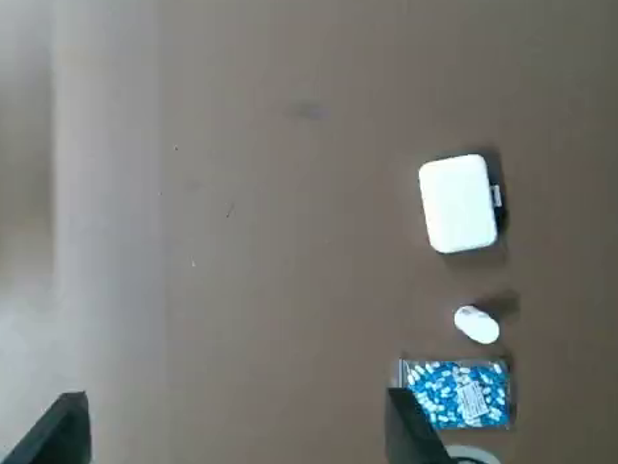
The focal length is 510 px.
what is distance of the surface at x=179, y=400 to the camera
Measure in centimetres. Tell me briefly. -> 62.1 cm, roughly.
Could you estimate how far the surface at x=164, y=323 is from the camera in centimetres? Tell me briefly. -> About 61.3 cm from the camera.
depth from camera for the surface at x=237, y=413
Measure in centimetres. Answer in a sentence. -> The depth is 62.8 cm.
